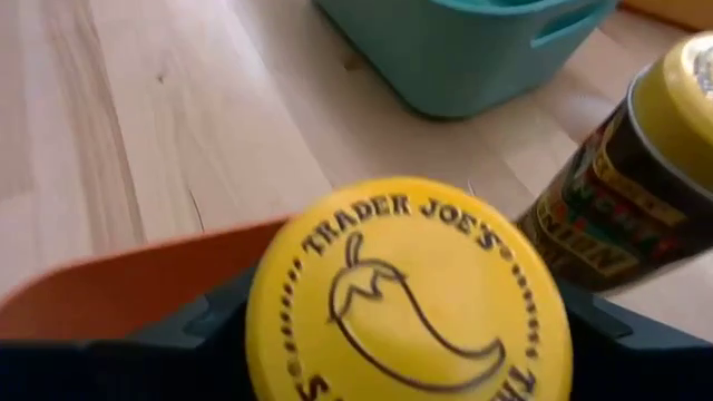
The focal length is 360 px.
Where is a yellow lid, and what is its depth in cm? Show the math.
Location: (407, 310)
Opposite edges: (251, 289), (556, 289)
Size in the image = 556 - 251 = 305 px
True size ≈ 5.3 cm
Depth = focal length × true size / size in the image = 360 × 5.3 / 305 = 6.3 cm
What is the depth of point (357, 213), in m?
0.067
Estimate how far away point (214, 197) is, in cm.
19.1
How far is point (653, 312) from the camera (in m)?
0.162
